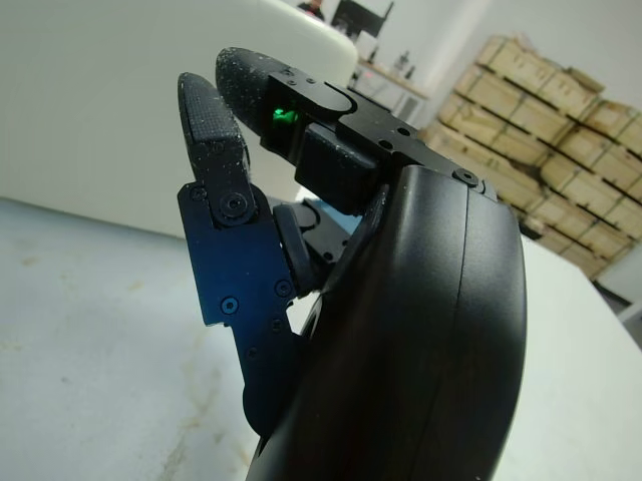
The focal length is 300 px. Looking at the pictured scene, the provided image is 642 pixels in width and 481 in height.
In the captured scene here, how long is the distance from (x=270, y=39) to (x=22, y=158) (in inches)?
6.24

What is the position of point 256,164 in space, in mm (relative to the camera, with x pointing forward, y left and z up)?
(196, 35, 46)

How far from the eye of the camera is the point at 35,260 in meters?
0.170

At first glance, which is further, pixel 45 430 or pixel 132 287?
pixel 132 287

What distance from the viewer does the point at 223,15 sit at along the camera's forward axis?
144mm

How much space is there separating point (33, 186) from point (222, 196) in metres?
0.183

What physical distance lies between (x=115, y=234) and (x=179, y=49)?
12.8 centimetres

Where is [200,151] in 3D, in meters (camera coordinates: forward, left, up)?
(0.076, 0.028, 0.021)

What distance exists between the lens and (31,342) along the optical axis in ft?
0.461

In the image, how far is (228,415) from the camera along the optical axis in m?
0.153

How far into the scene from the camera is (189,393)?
0.154 metres

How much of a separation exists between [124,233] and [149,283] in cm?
4.7

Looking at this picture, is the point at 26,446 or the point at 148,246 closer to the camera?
the point at 26,446

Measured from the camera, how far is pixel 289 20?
149mm

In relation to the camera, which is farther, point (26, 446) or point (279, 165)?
point (279, 165)

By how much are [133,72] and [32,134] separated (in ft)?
0.230

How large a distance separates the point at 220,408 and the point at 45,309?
0.104 meters

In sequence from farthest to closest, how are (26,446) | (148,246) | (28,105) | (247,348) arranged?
(148,246), (28,105), (26,446), (247,348)

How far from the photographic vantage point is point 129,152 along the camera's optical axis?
0.181m

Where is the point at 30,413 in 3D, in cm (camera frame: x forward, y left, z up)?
(12.2, 11.7, -7.5)

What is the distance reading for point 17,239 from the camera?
17.4 cm

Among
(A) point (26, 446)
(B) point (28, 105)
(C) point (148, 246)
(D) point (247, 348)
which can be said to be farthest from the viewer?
(C) point (148, 246)

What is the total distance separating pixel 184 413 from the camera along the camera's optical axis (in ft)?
0.481
